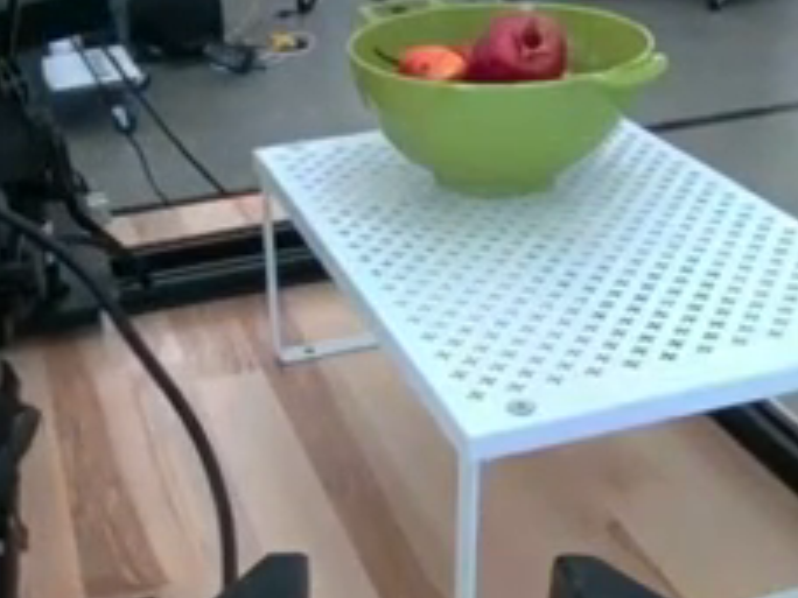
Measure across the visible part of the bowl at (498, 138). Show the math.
Physical size ≈ 12.7 cm
Opposite edges: (359, 88), (628, 107)
Apparent size = sqrt((628 - 359)^2 + (107 - 88)^2) = 270 px
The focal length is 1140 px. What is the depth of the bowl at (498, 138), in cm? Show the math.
Distance = focal length * physical size / apparent size = 1140 * 12.7 / 270 = 53.6 cm
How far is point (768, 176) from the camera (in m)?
3.330
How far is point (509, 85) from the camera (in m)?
0.505
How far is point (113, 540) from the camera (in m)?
0.578
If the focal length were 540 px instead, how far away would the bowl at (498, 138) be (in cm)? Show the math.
Distance = focal length * physical size / apparent size = 540 * 12.7 / 270 = 25.4 cm
